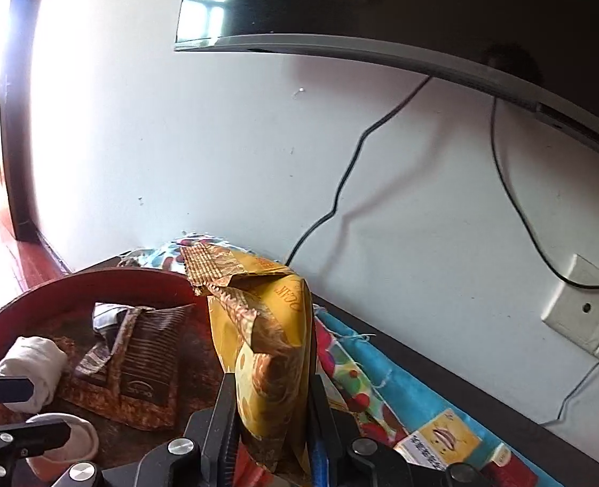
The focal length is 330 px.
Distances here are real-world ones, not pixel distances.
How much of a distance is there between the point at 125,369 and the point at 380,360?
0.832 feet

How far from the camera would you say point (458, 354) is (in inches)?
14.04

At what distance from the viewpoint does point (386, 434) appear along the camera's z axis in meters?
0.260

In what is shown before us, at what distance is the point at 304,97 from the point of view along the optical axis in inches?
15.57

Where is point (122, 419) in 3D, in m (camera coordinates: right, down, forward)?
(-0.148, 0.142, 0.216)

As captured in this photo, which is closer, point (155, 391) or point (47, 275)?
point (155, 391)

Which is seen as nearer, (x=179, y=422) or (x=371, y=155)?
(x=179, y=422)

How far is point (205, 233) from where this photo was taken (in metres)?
0.565

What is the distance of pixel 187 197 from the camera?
0.570 meters

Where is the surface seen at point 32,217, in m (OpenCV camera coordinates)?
(-1.556, -0.237, 1.472)

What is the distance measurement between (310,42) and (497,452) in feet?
1.362

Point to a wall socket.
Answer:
(594, 312)

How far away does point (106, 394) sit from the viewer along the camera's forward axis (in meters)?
0.220

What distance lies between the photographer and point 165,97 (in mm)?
543

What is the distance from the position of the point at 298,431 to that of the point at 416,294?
1.055 feet

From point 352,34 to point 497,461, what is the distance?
399 millimetres

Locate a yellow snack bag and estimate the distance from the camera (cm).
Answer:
(269, 344), 8.0 cm

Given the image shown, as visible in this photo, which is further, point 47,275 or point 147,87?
point 47,275

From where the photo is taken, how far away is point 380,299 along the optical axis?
405 mm
